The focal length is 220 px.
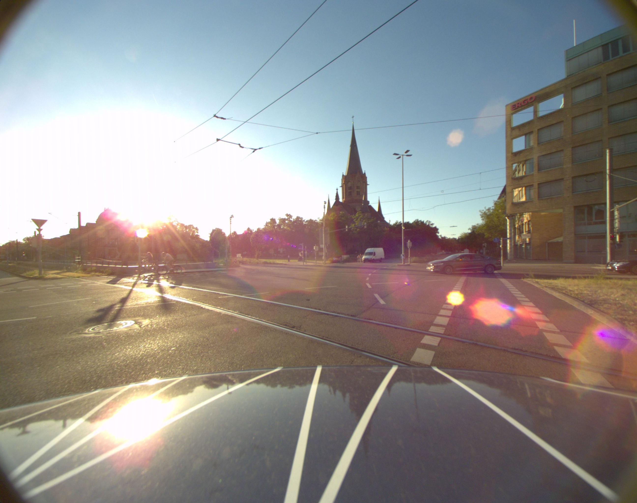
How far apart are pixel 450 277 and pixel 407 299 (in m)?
8.92

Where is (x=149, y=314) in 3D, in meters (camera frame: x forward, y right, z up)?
(6.46, -4.91, -1.74)

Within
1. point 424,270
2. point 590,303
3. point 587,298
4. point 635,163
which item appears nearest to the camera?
point 590,303

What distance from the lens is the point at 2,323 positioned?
579cm

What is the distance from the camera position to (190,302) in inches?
311

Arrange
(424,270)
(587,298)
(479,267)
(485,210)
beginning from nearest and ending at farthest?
(587,298), (479,267), (424,270), (485,210)

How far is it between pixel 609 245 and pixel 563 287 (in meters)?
22.4

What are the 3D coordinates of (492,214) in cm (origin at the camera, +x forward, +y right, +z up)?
(4136, 3193, 738)

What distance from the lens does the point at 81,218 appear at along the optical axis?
2850 centimetres

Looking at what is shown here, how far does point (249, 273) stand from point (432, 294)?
14723mm

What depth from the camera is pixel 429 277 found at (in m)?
14.5

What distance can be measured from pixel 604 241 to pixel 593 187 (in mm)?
6250

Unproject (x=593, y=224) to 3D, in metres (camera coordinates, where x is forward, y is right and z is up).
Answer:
(27.74, 33.96, 3.67)

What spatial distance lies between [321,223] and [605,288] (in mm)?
63243

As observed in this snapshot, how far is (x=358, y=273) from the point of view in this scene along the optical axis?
18.6 metres

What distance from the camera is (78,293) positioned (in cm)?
1043

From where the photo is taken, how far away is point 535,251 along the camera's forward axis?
37.0 meters

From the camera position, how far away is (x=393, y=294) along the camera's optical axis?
333 inches

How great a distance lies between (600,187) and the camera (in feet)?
82.2

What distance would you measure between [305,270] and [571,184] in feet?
109

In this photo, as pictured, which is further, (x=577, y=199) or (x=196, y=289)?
(x=577, y=199)

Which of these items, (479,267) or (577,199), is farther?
(577,199)

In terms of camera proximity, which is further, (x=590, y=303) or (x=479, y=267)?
(x=479, y=267)
